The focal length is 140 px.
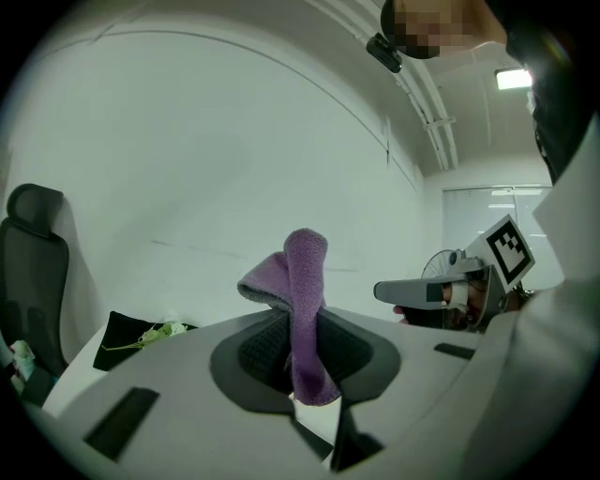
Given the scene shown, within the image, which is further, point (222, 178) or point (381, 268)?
point (381, 268)

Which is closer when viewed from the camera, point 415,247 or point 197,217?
point 197,217

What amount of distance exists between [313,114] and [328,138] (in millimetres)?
152

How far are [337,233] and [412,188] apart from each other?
132.5 centimetres

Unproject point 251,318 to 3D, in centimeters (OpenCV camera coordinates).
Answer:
(-3.4, 5.5, 8.8)

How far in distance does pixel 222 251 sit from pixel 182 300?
23.3 centimetres

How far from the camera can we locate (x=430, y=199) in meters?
1.542

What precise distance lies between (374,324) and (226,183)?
553mm

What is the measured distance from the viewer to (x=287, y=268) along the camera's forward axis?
110 millimetres

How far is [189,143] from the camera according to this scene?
36.7 centimetres

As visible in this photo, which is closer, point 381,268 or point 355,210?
point 355,210

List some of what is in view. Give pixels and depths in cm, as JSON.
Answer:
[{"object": "purple cloth", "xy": [298, 280], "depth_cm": 10.2}]

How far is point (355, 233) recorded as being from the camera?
0.817 metres

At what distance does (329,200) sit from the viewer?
696 mm

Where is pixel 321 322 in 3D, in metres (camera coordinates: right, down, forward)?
(0.014, 0.059, 0.092)

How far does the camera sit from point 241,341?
60 millimetres

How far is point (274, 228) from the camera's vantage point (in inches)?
22.10

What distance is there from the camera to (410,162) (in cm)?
134.3
